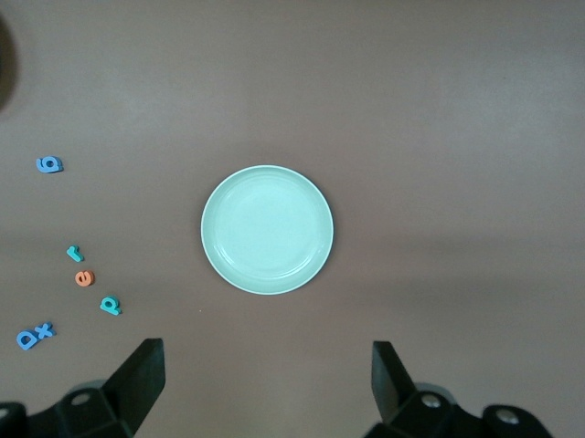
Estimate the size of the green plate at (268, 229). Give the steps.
True size ≈ 20.1 cm
Edges: (200, 230), (334, 230)
Size in the image = 334 − 200 = 134 px
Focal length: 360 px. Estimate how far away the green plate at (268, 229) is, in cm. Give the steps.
Distance = focal length × true size / size in the image = 360 × 20.1 / 134 = 54.0 cm
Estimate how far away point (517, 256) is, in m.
0.557
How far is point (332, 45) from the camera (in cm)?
50.9
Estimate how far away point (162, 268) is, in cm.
57.1
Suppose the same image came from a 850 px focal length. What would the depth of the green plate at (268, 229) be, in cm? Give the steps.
Distance = focal length × true size / size in the image = 850 × 20.1 / 134 = 127.5 cm
